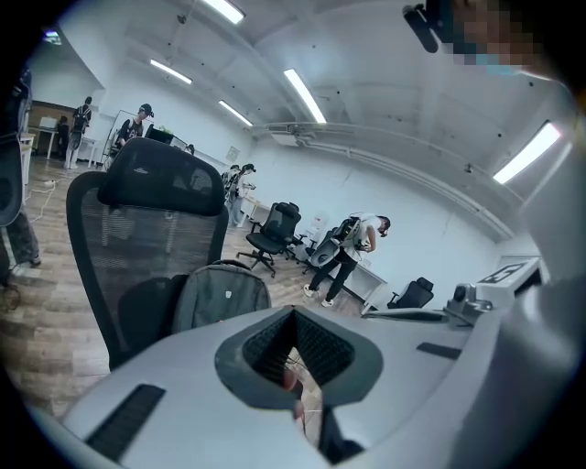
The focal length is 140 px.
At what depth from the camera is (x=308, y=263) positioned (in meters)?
3.179

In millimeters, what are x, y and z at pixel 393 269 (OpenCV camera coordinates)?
(2045, 673, 2356)

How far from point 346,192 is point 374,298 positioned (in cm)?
237.1

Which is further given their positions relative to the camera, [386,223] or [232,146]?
[232,146]

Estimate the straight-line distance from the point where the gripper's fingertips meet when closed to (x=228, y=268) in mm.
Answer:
415

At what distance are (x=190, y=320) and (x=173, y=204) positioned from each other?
34.2 centimetres

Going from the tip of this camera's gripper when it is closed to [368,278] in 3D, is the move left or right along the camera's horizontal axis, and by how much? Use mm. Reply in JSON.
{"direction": "right", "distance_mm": 1589}

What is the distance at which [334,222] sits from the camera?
3121 millimetres

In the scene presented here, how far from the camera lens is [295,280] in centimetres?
223.7

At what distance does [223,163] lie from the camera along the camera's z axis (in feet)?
15.540

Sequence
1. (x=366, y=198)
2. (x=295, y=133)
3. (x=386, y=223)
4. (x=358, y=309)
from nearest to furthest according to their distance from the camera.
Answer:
(x=386, y=223), (x=358, y=309), (x=366, y=198), (x=295, y=133)

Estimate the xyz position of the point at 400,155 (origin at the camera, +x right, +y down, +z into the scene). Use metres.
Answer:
(2.457, -1.824, 2.351)

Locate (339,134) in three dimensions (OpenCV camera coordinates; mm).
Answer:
(1257, -2678, 3019)

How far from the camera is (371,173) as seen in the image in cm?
280.7

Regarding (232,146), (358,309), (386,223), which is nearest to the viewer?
(386,223)

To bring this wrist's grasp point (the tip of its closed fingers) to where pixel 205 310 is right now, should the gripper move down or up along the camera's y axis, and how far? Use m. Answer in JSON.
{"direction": "down", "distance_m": 0.176}

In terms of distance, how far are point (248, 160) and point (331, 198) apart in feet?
13.494

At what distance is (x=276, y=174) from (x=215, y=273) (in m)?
4.477

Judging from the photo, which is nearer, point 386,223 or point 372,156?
point 386,223

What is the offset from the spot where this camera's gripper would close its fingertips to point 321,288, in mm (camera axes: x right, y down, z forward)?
(547, 889, 2270)

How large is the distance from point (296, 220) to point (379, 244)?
1.831 m

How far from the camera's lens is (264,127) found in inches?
157.25

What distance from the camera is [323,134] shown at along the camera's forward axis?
3235 mm

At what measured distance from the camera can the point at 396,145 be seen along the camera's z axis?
2.382 meters

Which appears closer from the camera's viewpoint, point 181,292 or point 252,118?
point 181,292

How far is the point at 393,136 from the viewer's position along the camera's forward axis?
223.0 centimetres

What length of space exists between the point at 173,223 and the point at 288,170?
166.93 inches
